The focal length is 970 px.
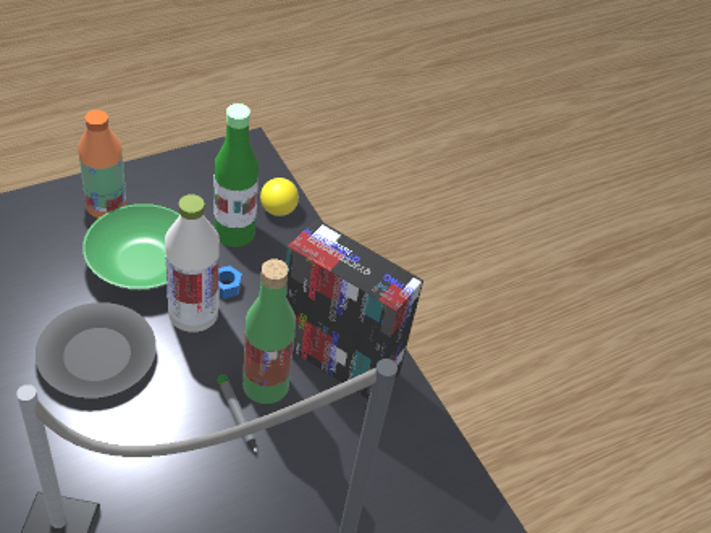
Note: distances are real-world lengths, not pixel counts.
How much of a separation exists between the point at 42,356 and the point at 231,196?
325 millimetres

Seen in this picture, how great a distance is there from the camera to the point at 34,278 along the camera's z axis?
4.384 feet

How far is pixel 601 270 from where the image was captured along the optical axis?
2561mm

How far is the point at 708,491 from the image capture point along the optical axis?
2.159m

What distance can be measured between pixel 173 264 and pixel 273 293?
0.177 metres

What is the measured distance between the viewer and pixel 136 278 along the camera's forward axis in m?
1.351

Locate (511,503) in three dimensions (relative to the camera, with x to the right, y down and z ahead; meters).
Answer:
(0.333, 0.506, 2.085)

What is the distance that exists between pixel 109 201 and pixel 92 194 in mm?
24

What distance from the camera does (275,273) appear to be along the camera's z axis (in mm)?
1089

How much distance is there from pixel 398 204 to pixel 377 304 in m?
1.522

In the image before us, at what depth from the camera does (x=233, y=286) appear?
1.340 meters

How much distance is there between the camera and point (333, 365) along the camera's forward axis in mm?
1267

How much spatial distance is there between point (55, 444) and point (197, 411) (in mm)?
175

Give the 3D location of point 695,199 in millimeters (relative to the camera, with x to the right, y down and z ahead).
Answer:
(974, -192, 2785)

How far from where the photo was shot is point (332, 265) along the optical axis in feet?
3.778

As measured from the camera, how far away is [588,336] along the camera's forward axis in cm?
241.0

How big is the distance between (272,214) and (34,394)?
60.5 cm

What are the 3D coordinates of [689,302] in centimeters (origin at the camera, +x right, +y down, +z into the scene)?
(86.4, 9.4, 252.1)
